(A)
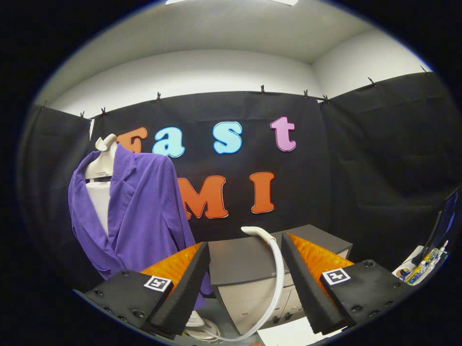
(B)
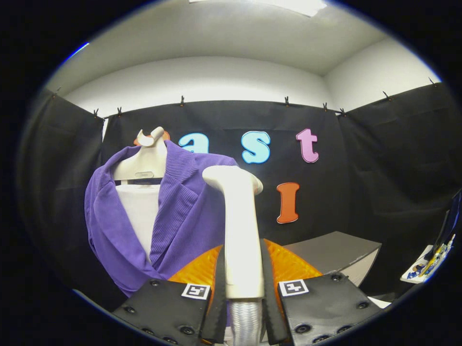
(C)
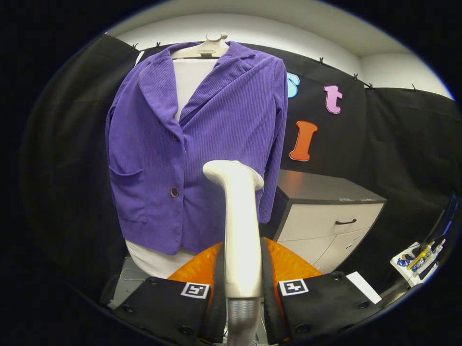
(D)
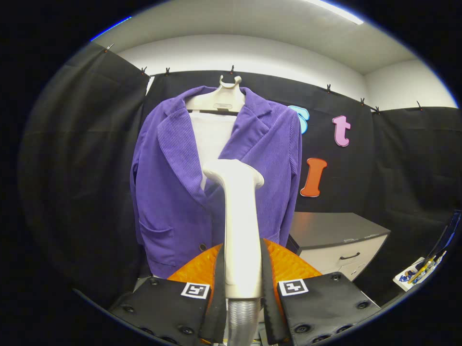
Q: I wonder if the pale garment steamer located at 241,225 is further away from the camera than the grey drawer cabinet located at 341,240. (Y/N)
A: N
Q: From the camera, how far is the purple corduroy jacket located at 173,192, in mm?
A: 357 millimeters
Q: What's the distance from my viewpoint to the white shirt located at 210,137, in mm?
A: 369 millimeters
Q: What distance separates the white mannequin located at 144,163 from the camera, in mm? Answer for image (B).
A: 339 millimeters
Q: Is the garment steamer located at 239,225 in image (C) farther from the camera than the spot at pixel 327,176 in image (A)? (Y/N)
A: N
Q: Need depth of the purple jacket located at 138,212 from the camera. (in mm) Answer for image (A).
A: 332 millimeters
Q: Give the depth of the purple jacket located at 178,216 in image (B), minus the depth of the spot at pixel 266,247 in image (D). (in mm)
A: 186 millimeters
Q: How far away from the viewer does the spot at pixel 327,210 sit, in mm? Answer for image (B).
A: 999 millimeters
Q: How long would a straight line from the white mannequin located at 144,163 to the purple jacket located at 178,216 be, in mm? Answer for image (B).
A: 166 millimeters
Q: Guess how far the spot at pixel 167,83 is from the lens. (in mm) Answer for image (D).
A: 1050 millimeters
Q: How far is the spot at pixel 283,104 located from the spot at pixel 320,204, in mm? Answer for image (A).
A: 963 millimeters
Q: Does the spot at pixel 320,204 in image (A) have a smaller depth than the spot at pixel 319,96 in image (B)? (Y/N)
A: Y
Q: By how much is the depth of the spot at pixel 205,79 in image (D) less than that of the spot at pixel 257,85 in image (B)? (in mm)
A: 379 millimeters
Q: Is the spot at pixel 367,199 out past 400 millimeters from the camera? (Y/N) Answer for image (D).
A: Y
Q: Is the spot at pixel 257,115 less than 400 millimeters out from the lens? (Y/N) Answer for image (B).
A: N
